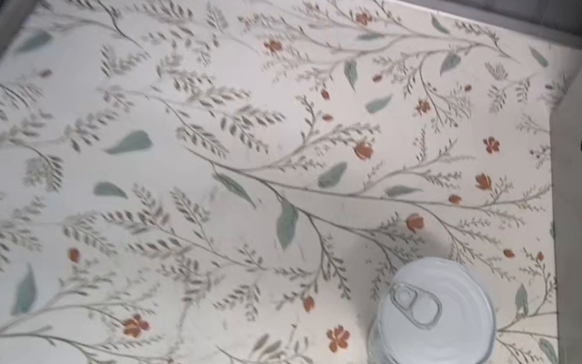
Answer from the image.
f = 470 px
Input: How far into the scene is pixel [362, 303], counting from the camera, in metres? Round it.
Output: approximately 0.34 m
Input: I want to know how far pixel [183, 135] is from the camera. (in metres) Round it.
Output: approximately 0.42 m
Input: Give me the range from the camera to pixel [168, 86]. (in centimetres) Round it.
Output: approximately 44 cm
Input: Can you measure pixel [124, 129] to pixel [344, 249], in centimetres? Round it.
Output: approximately 19 cm
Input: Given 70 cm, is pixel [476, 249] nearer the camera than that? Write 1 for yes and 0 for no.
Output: 1
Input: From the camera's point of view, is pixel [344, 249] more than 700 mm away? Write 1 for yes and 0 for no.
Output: 0
